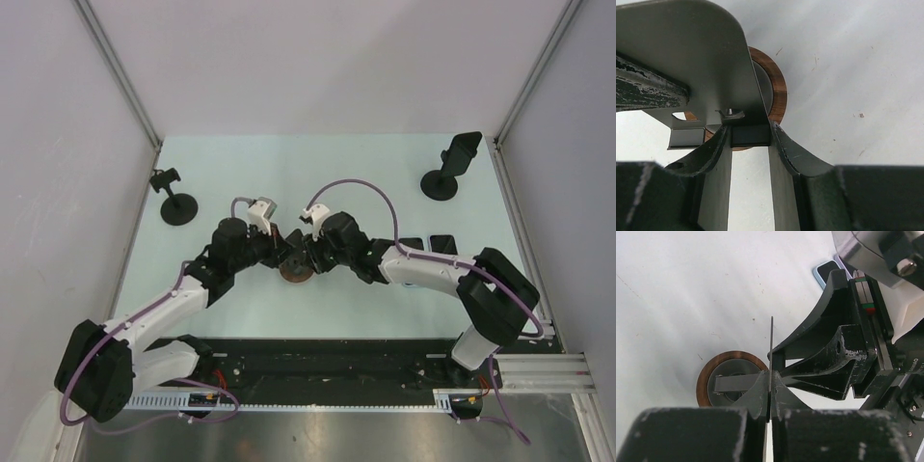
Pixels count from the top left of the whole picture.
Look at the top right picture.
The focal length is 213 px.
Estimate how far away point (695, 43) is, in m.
0.07
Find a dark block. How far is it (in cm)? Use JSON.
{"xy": [750, 134], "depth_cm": 13.7}
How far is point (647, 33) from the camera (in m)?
0.07
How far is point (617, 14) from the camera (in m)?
0.06
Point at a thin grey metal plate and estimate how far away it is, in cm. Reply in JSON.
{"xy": [684, 41], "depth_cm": 7.2}
